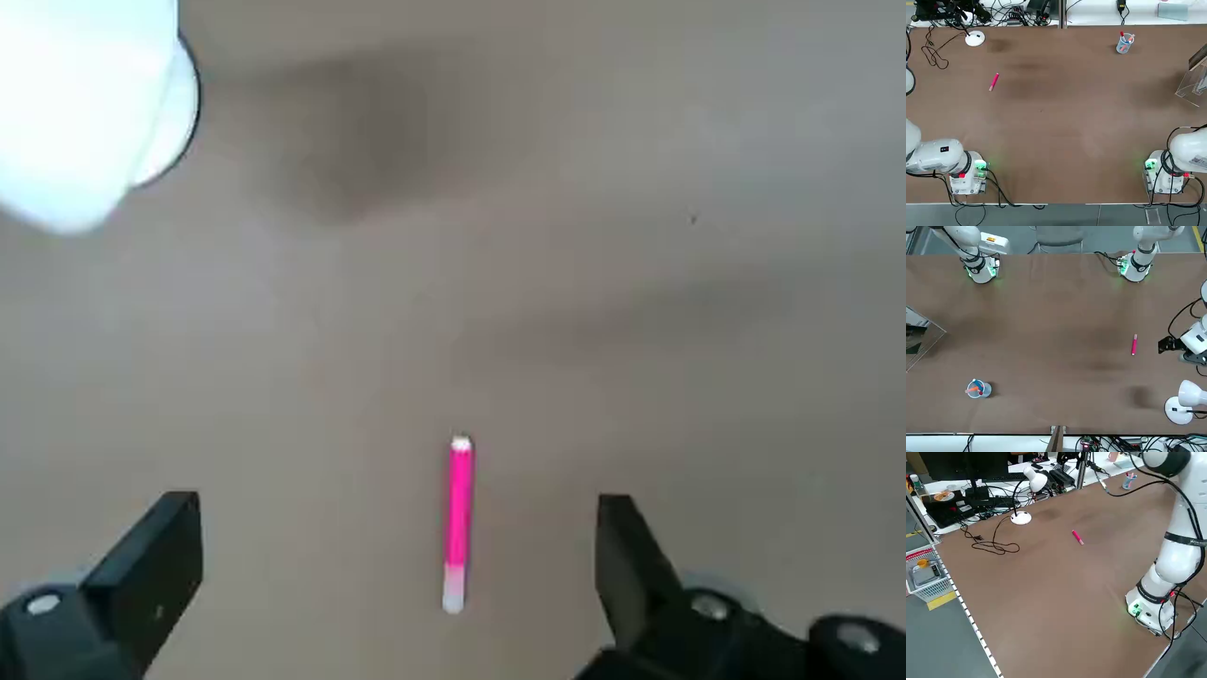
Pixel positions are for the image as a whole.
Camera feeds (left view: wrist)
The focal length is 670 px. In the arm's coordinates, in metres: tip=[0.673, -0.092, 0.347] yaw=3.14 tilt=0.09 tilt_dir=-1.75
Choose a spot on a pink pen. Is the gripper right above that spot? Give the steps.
Pink pen: at (459, 526)
Going straight down, the gripper lands at: (428, 338)
Gap right in the image: about 0.022 m
Gap up in the image: about -0.140 m
Image right, in the arm's axes = (cos(yaw), sin(yaw)) = (cos(3.14), sin(3.14)) = (-1.000, 0.002)
Image up, in the arm's axes = (-sin(yaw), cos(yaw)) = (-0.002, -1.000)
Move = gap right * image right + gap up * image up = 0.022 * (-1.000, 0.002) + (-0.140) * (-0.002, -1.000) = (-0.022, 0.140) m
Goal = tip + move = (0.673, -0.092) + (-0.022, 0.140) = (0.651, 0.048) m
Distance to move = sqrt((-0.022)^2 + 0.140^2) = 0.142 m
Lined up (within 0.02 m)? 0.142 >= 0.02, so no
